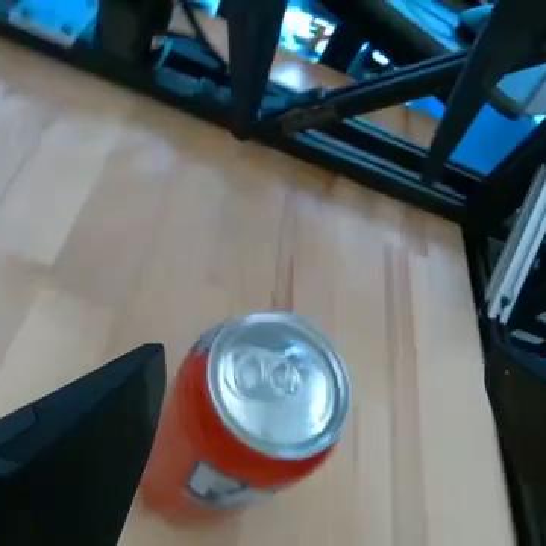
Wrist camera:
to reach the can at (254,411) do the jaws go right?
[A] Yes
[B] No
[B]
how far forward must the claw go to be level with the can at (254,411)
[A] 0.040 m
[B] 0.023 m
[A]
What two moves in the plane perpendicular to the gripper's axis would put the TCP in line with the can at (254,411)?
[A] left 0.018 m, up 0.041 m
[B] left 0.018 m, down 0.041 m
[B]
